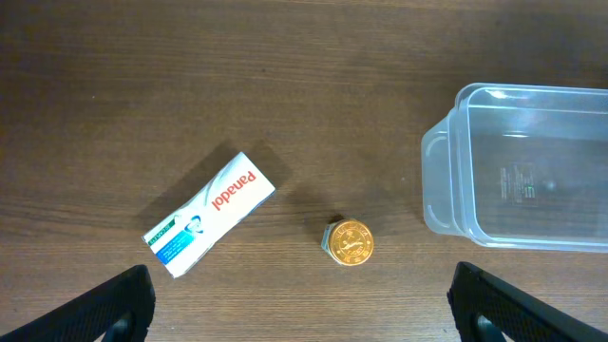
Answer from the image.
- the small jar at pixel x=347, y=243 depth along approach from the jaw tips: 143 mm.
- side shift to align with the small jar at pixel x=347, y=243: Right: 37 mm.
- depth of the container at pixel x=516, y=146: 350 mm.
- side offset from the fingertips to the container at pixel x=516, y=146: Right: 242 mm.
